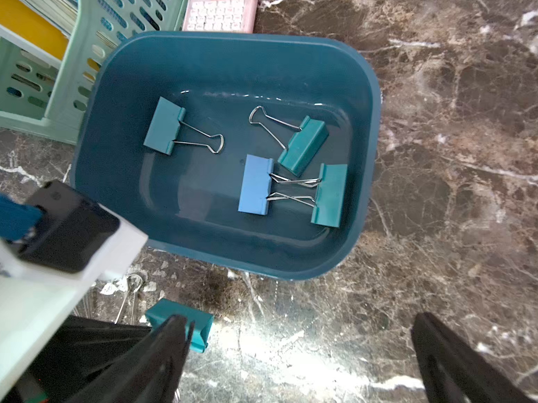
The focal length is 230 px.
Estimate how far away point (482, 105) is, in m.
0.210
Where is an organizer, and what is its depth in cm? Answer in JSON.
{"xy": [39, 76], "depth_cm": 23.5}
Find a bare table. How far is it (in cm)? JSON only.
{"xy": [508, 166], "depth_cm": 20.0}
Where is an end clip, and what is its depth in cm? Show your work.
Location: (329, 195)
Edges: (316, 192), (344, 196)
Size in pixels = sqrt((344 - 316)^2 + (196 - 192)^2) = 28 px
Real size: about 2.4 cm
Depth = focal length * real size / size in pixels = 230 * 2.4 / 28 = 19.7 cm
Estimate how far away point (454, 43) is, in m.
0.221
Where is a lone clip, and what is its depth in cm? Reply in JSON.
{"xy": [164, 125], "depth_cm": 24.7}
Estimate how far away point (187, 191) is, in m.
0.247
